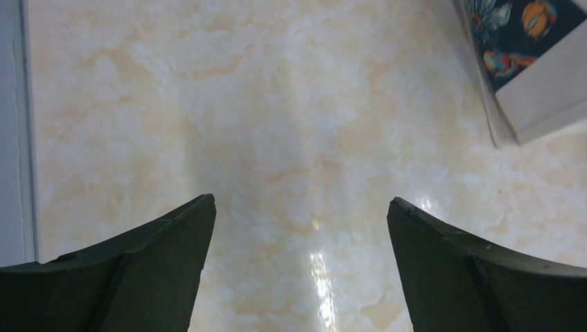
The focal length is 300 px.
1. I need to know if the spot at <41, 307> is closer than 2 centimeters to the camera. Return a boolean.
false
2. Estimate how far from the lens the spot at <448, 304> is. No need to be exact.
9 centimeters
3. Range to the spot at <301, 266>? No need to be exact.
30 centimeters
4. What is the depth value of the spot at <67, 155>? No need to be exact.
31 centimeters
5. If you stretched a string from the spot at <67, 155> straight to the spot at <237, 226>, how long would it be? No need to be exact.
19 centimeters
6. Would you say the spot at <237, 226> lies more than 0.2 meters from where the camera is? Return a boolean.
true
